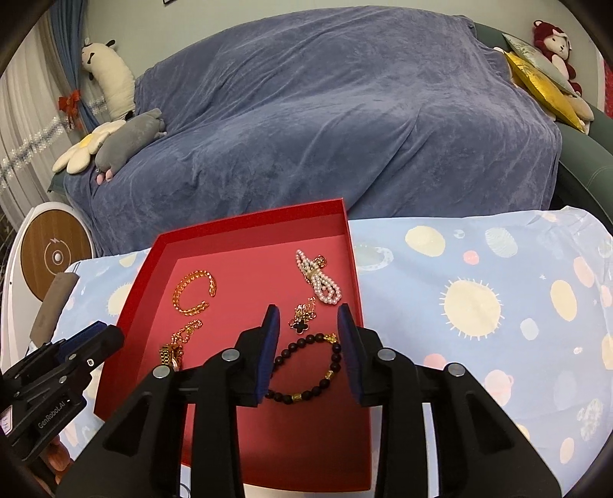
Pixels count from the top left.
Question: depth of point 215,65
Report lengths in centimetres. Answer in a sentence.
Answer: Point 215,65 has a depth from the camera of 84.0 centimetres.

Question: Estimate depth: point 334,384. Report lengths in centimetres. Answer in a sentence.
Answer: The distance from the camera to point 334,384 is 15.7 centimetres.

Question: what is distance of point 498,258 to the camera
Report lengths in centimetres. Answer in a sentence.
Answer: Looking through the camera, point 498,258 is about 19.7 centimetres away.

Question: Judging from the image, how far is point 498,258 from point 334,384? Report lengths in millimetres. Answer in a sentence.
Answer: The estimated distance from point 334,384 to point 498,258 is 216 millimetres.

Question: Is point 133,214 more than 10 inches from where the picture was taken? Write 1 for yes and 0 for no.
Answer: 1

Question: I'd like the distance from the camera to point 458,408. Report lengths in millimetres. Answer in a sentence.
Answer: Point 458,408 has a depth from the camera of 46 millimetres.

